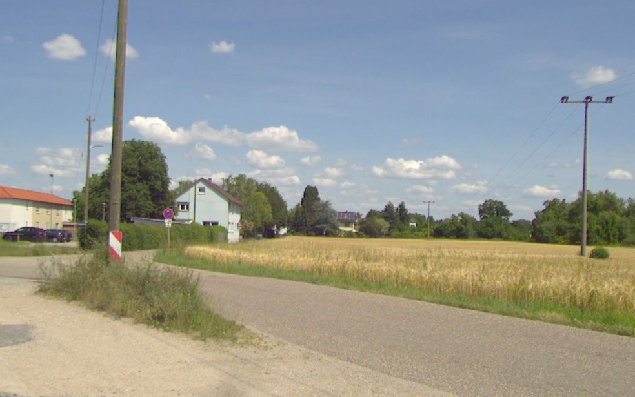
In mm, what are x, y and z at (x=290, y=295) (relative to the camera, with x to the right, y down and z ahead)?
(-556, 1842, 12553)

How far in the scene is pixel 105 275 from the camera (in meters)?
10.1

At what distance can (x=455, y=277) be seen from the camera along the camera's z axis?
15.1 meters

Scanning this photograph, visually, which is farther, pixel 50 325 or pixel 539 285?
pixel 539 285

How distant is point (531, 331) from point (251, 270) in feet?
41.5

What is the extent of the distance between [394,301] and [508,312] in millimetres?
1984

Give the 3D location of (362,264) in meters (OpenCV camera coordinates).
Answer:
(1.22, 1.77, 18.09)

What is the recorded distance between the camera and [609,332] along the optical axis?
9.29m

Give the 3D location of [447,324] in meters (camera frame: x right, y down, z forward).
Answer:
(1.86, 1.76, 9.49)

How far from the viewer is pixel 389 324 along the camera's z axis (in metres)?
9.35

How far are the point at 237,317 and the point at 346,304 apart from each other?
2.46 m

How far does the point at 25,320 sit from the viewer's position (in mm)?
9083

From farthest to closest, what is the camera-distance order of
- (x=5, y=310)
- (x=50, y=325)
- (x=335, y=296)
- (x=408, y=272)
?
(x=408, y=272) → (x=335, y=296) → (x=5, y=310) → (x=50, y=325)

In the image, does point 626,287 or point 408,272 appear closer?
point 626,287

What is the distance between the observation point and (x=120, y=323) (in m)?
9.03

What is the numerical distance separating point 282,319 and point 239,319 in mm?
739

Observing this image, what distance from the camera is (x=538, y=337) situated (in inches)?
341

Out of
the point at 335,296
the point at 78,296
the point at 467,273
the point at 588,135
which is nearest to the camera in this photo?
the point at 78,296

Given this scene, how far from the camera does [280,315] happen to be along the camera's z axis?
32.9ft

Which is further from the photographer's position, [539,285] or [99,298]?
[539,285]

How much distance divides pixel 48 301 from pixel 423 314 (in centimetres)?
658

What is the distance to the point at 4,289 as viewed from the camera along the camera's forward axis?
43.8ft

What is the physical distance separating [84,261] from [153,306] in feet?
13.9
